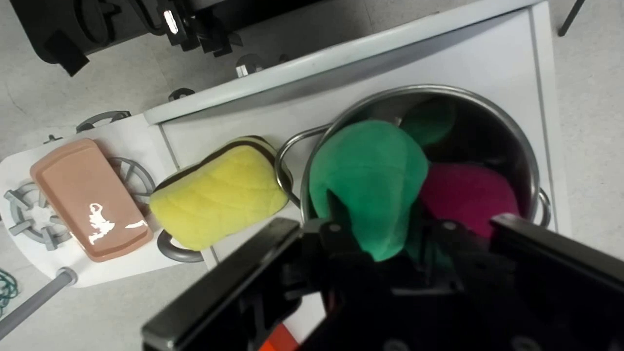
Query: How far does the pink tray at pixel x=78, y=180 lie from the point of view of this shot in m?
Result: around 0.638 meters
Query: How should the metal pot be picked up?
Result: Hold it by both side handles and keep it level so nothing falls out.
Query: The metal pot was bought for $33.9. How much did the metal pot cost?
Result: The metal pot cost $33.9.
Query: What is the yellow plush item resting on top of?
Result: A dark pan
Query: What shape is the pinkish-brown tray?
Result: Rectangular with rounded corners
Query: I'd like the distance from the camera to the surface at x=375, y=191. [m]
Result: around 0.143 meters
